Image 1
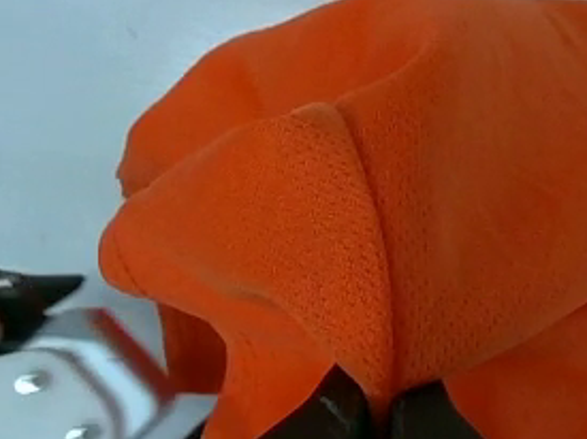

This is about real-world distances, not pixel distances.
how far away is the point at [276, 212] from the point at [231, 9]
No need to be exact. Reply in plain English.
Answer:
The distance is about 11 in.
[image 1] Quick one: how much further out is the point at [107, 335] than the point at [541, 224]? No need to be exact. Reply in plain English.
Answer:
The point at [107, 335] sits 4 in further back.
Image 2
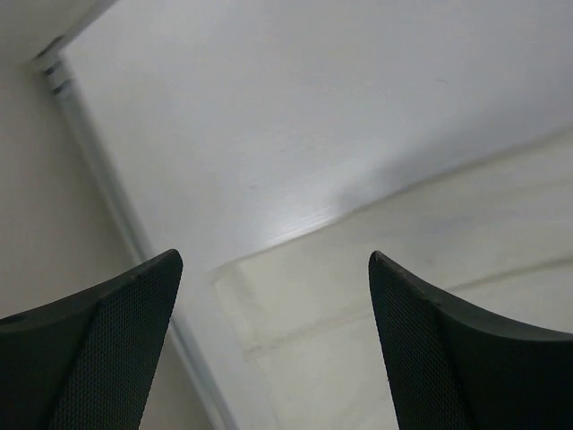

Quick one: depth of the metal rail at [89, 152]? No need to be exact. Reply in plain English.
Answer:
Its depth is about 19 in.
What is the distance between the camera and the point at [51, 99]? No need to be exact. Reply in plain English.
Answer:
Close to 18 in.
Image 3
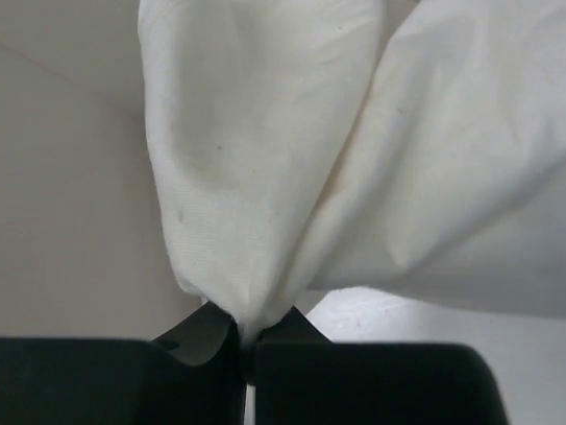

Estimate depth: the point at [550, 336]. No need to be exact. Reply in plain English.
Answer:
Roughly 17 in.
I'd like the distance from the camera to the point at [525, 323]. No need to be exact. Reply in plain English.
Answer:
17 in, roughly.
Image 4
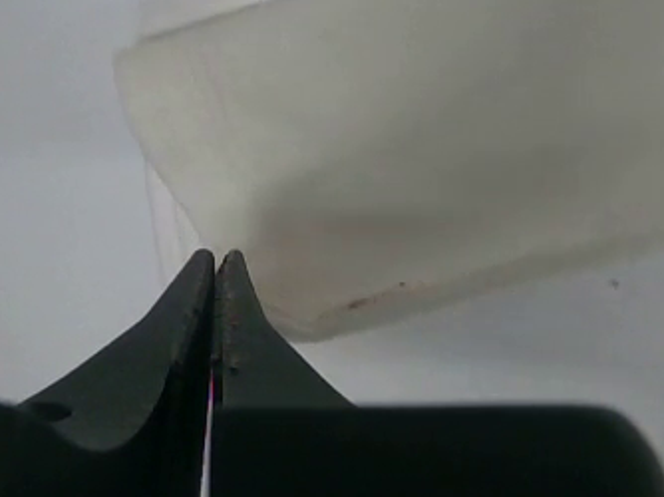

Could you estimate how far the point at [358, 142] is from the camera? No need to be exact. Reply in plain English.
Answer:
Roughly 7 in from the viewpoint.
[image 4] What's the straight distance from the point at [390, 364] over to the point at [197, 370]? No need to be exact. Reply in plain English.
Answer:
Estimated: 5 in.
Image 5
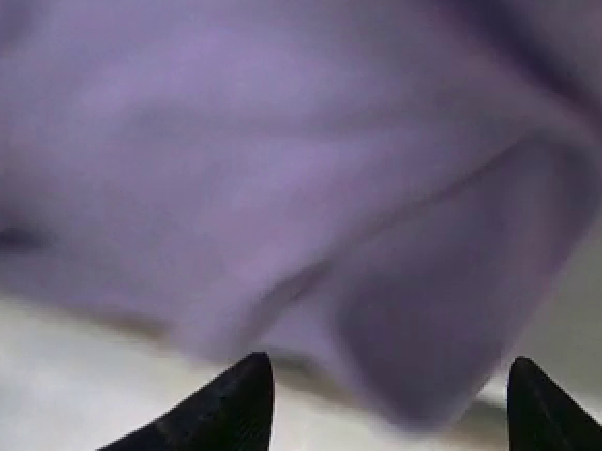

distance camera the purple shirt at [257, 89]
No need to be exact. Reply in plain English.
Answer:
It's roughly 5 in from the lens.
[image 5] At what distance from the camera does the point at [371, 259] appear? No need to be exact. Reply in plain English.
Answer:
It's 6 in away.
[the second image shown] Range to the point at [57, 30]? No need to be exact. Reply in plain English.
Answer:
That's 18 in.
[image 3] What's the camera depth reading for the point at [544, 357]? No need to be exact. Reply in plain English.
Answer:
I'd estimate 17 in.
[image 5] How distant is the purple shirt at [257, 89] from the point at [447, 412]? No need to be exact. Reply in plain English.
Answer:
3 in
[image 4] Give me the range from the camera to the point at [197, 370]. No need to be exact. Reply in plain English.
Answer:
The point at [197, 370] sits about 4 in away.
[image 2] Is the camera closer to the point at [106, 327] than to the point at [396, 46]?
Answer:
yes
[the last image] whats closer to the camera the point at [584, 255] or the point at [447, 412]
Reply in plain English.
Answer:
I'd say the point at [584, 255].
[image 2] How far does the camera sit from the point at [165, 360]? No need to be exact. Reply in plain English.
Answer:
Its depth is about 17 in.
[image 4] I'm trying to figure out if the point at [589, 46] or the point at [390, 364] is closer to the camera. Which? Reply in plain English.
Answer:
The closer one is the point at [589, 46].
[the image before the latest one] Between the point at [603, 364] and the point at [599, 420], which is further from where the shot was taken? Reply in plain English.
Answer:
Looks like the point at [603, 364].
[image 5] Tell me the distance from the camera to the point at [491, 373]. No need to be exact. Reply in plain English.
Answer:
6 in.
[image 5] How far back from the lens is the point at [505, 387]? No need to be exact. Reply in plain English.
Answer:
About 7 in from the camera.
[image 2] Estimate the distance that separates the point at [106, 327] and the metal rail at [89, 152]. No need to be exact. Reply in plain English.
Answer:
roughly 18 in
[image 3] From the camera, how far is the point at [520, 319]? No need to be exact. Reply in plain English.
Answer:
17 in.
